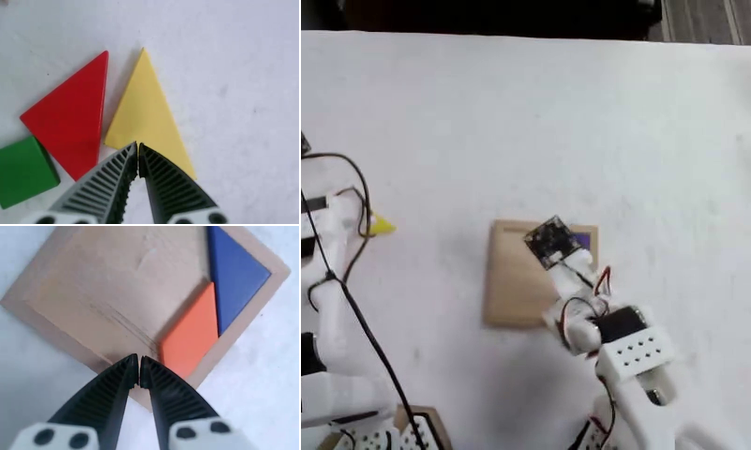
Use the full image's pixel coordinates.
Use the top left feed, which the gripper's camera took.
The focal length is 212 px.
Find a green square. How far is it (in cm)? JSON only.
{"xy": [23, 170], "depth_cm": 12.1}
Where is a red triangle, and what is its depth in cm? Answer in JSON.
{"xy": [70, 121], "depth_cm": 12.5}
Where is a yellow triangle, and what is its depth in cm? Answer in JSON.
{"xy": [146, 116], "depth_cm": 12.9}
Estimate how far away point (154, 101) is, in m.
0.13
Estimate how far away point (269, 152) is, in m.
0.15
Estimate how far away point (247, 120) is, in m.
0.14
